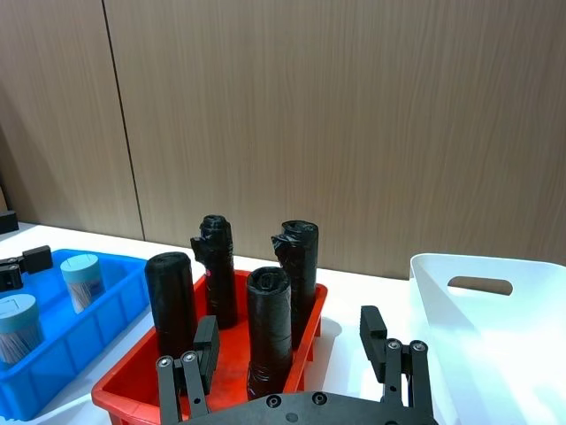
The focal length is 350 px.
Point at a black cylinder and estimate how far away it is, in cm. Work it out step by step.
Location: (268, 282)
Edges: (250, 333), (290, 333)
Size in pixels = 290 - 250 = 40 px
True size ≈ 3.8 cm
Distance = focal length * true size / size in pixels = 350 * 3.8 / 40 = 33.2 cm
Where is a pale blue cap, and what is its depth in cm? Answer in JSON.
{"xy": [81, 269], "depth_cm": 49.0}
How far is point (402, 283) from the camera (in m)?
0.604
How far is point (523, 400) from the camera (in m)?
0.381
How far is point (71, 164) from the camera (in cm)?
75.5
